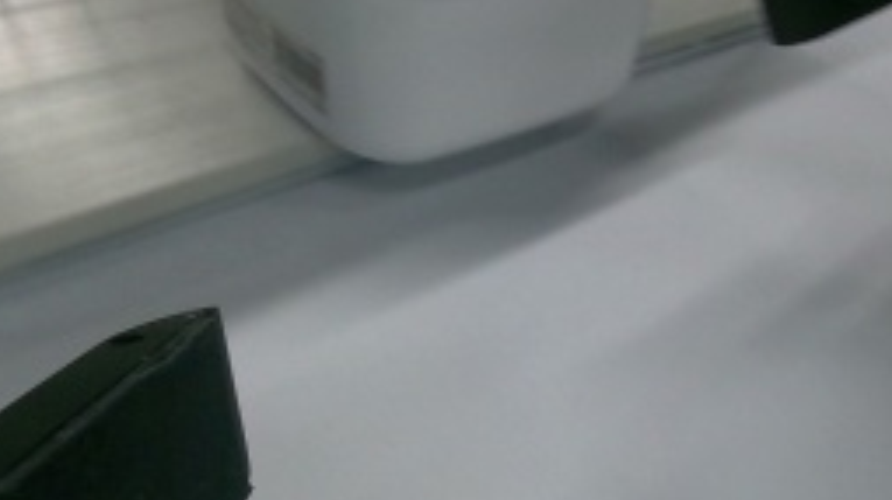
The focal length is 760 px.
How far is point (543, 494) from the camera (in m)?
0.174
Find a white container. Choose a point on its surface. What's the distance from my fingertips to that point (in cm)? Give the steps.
Where the fingertips would meet: pixel (617, 374), depth ≈ 11.2 cm
White container: pixel (432, 43), depth ≈ 19.6 cm
Ahead = object depth - fingertip depth = 19.6 - 11.2 = 8.4 cm
Right of the fingertips ≈ -4.0 cm
Down from the fingertips ≈ -8.4 cm
Straight-line distance = √(ahead² + right² + down²) = √(8.4² + (-4.0)² + (-8.4)²) = 12.5 cm
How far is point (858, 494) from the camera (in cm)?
18.7
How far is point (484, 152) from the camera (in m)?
0.265
